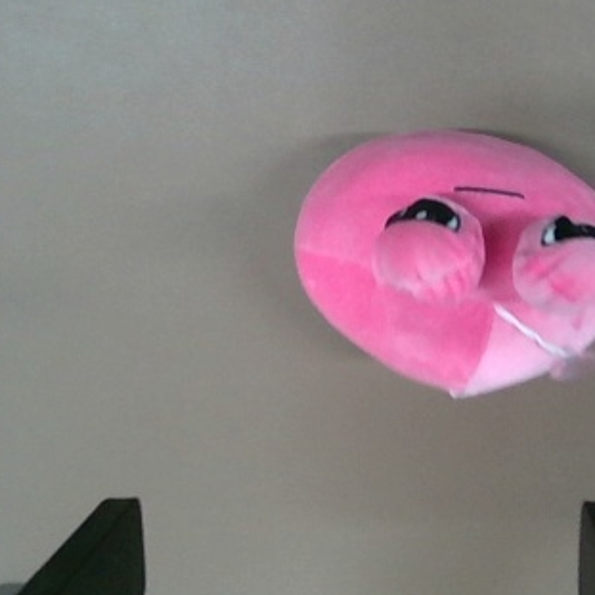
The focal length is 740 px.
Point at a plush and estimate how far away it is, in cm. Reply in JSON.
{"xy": [460, 255], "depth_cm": 30.6}
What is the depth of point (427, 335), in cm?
37.7
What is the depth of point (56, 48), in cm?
45.8
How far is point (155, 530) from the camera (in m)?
0.552
